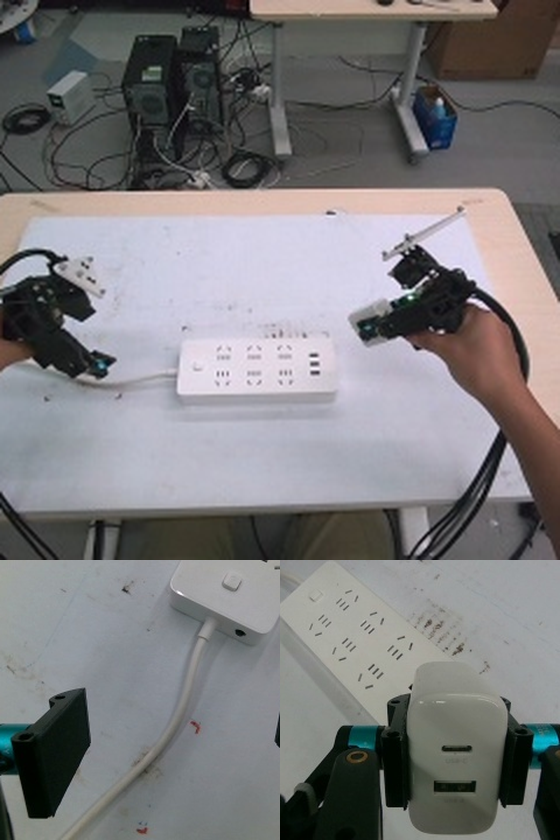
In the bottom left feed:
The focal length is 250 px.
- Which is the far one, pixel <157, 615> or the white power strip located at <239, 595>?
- It's pixel <157, 615>.
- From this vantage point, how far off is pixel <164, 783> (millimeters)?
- Maybe 209 millimeters.
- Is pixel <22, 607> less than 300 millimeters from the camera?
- yes
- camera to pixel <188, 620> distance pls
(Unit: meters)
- Depth: 0.218 meters.
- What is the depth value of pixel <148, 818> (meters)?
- The camera is 0.209 meters from pixel <148, 818>.
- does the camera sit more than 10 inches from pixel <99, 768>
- no
